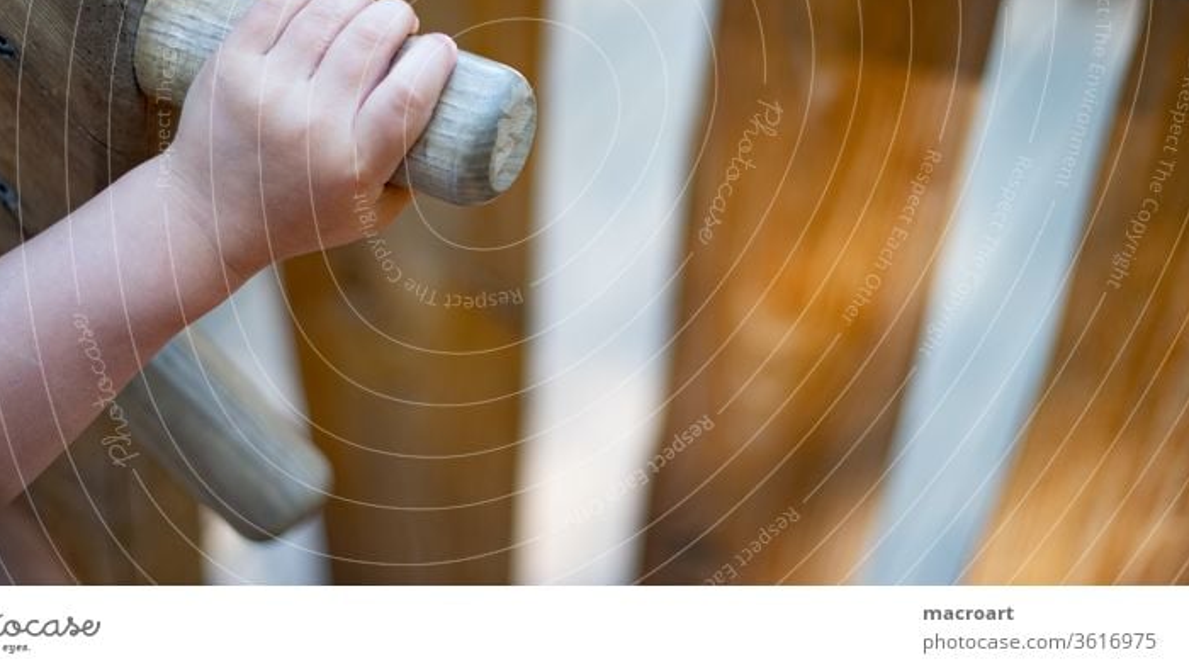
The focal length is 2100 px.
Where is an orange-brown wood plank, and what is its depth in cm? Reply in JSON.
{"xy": [432, 265], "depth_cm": 108.8}
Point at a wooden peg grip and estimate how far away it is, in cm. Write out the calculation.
Location: (440, 153)
Edges: (145, 11), (529, 153)
Apparent size = sqrt((529 - 145)**2 + (153 - 11)**2) = 409 px
Real size ~ 10.1 cm
Distance from the camera = focal length * real size / apparent size = 2100 * 10.1 / 409 = 51.9 cm
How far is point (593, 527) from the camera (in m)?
1.22
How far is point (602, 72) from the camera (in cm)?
111.6
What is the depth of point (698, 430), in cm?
106.5
